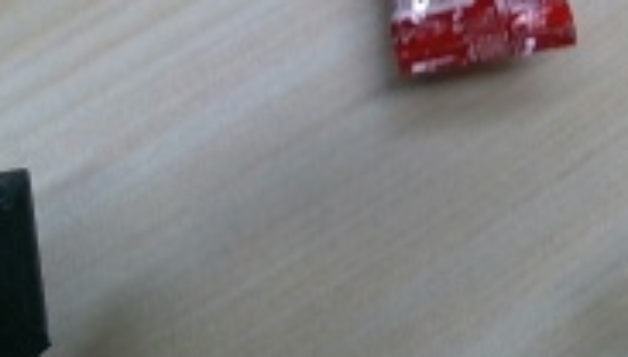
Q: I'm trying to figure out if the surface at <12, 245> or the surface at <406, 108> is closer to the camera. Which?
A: surface at <12, 245>
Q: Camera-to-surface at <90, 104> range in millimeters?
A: 119
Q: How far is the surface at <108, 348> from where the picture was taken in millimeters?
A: 107
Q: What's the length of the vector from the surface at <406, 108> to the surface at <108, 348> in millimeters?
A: 57
